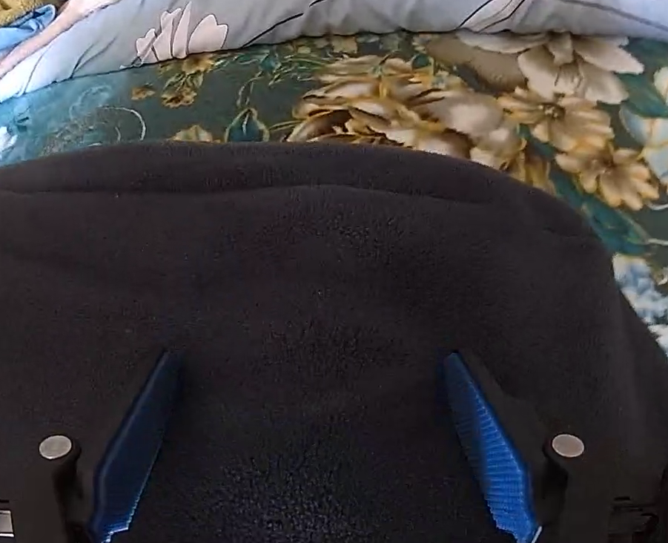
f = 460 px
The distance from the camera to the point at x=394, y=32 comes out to 42.0 cm.
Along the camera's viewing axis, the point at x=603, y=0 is 32.4 cm out.
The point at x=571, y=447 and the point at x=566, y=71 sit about 39.3 cm from each other.
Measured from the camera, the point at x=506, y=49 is 37.8 cm away.
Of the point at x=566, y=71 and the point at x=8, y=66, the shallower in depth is the point at x=566, y=71.
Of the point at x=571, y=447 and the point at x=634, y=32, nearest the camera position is the point at x=571, y=447.
